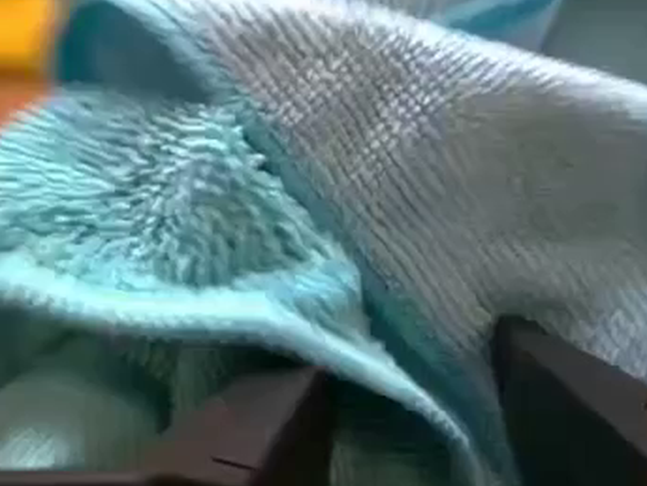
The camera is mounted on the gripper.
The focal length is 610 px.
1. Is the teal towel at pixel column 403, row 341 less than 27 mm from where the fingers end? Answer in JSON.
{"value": true}
